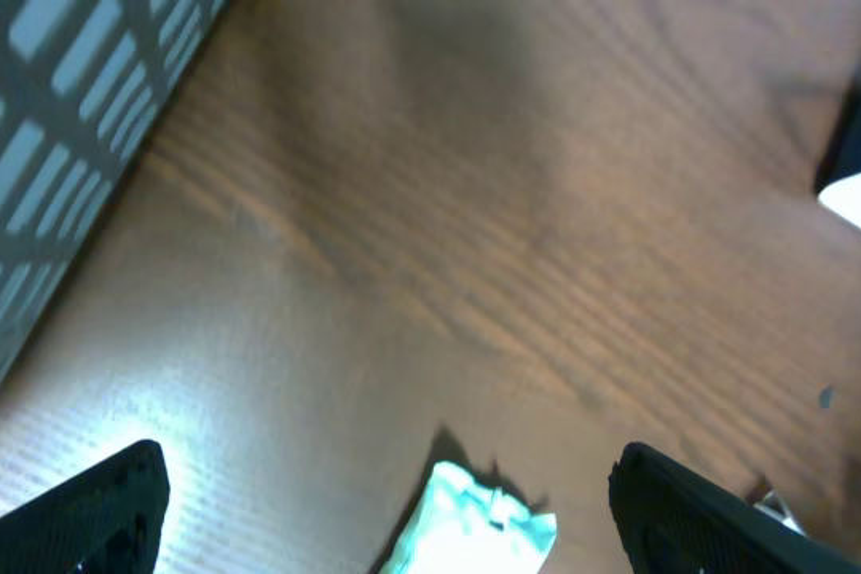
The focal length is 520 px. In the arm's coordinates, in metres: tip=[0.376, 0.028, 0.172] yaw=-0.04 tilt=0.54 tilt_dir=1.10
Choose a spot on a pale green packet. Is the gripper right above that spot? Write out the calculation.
Pale green packet: pixel (472, 533)
Where the gripper would land: (297, 362)
Offset right in the picture ≈ 0.089 m
Offset up in the picture ≈ -0.087 m
Picture right, in the arm's axes = (cos(yaw), sin(yaw)) = (cos(-0.04), sin(-0.04)) = (0.999, -0.040)
Picture up, in the arm's axes = (-sin(yaw), cos(yaw)) = (0.040, 0.999)
Move = offset right × picture right + offset up × picture up = 0.089 × (0.999, -0.040) + (-0.087) × (0.040, 0.999) = (0.085, -0.090) m
New position = tip + move = (0.376, 0.028) + (0.085, -0.090) = (0.461, -0.062) m
Length of the move = √(0.085² + (-0.090)²) = 0.124 m
Lined up (within 0.02 m)? 0.124 ≥ 0.02, so no
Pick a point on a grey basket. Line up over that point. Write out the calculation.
Grey basket: pixel (23, 86)
Where the gripper would land: (297, 362)
Offset right in the picture ≈ -0.070 m
Offset up in the picture ≈ 0.075 m
Picture right, in the arm's axes = (cos(yaw), sin(yaw)) = (cos(-0.04), sin(-0.04)) = (0.999, -0.040)
Picture up, in the arm's axes = (-sin(yaw), cos(yaw)) = (0.040, 0.999)
Move = offset right × picture right + offset up × picture up = -0.070 × (0.999, -0.040) + 0.075 × (0.040, 0.999) = (-0.067, 0.078) m
New position = tip + move = (0.376, 0.028) + (-0.067, 0.078) = (0.309, 0.106) m
Length of the move = √((-0.067)² + 0.078²) = 0.103 m
Lined up already (within 0.02 m)? 0.103 ≥ 0.02, so no
